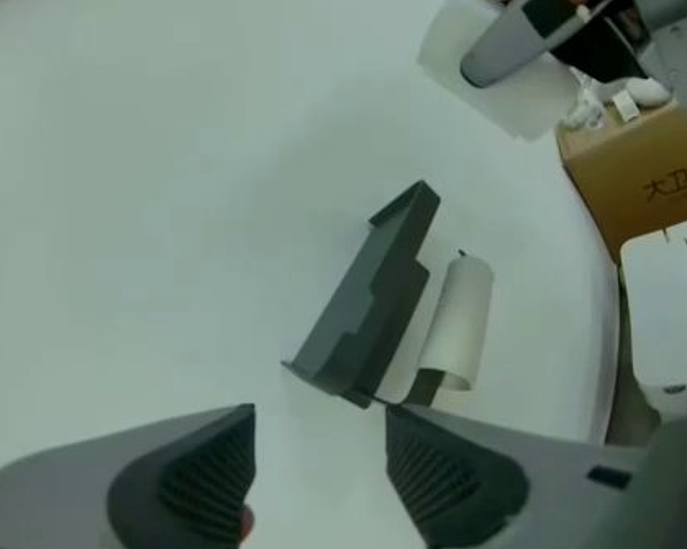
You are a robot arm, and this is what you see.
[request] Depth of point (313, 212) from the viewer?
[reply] ~21 centimeters
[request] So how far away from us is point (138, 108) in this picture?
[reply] ~16 centimeters
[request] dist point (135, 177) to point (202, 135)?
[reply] ~7 centimeters
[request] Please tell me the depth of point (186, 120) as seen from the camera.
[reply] ~17 centimeters
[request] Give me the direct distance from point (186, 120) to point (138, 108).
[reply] ~5 centimeters
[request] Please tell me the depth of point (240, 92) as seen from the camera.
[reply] ~19 centimeters
